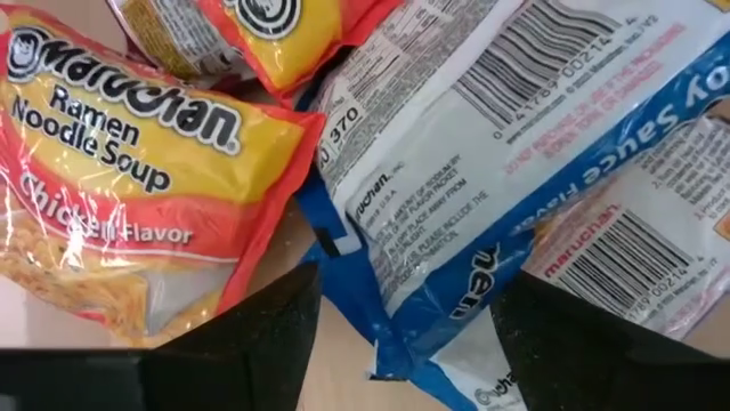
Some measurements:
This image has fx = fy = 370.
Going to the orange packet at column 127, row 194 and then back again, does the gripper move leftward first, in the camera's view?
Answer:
Yes.
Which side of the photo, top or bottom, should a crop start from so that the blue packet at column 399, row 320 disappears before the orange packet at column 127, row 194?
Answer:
Bottom.
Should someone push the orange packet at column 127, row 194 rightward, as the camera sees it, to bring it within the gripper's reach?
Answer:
Yes.
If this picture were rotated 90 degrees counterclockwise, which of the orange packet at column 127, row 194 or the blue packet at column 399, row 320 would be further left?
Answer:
The orange packet.
